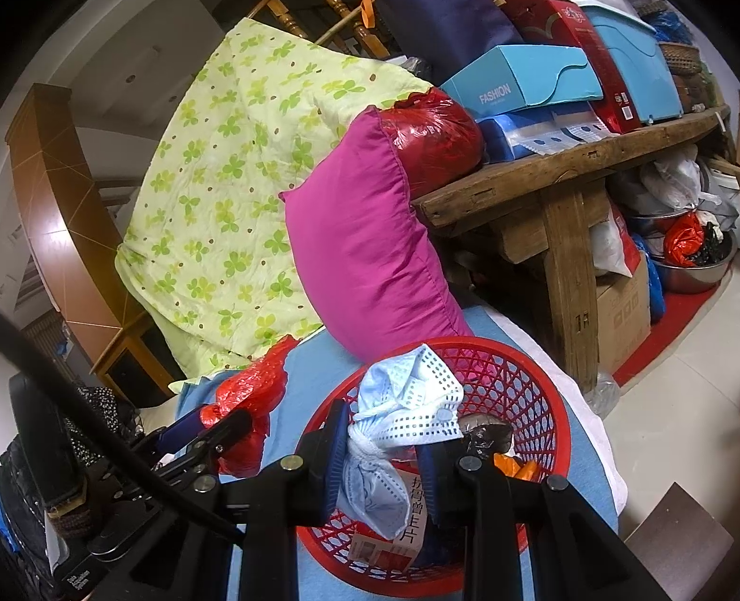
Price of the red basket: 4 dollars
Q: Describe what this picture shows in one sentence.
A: A gripper holds a knotted light blue face mask over a red plastic basket, with a magenta cushion, a green patterned cloth and a cluttered wooden bench behind it.
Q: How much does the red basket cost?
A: 4 dollars
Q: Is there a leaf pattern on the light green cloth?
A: Yes, it has green leaf shapes.
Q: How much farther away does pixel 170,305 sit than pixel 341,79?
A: 47.0 cm
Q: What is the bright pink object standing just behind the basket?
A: A magenta cushion
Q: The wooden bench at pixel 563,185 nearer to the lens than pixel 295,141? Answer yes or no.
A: Yes
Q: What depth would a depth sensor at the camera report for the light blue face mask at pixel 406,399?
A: 10.6 cm
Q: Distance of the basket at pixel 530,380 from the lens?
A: 20.7 cm
